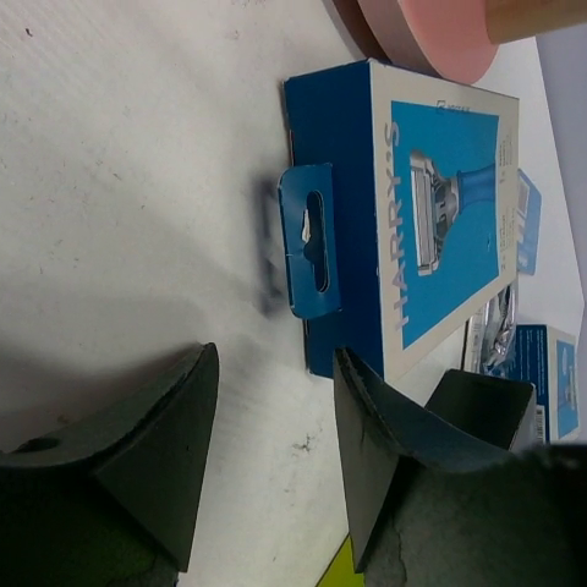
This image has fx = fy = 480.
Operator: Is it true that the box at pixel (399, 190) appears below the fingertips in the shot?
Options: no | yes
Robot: no
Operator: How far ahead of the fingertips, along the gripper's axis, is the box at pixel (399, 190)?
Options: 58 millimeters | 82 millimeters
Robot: 58 millimeters
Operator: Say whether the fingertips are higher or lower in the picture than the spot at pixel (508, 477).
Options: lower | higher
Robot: higher
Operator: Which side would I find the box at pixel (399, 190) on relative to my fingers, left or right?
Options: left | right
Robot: right
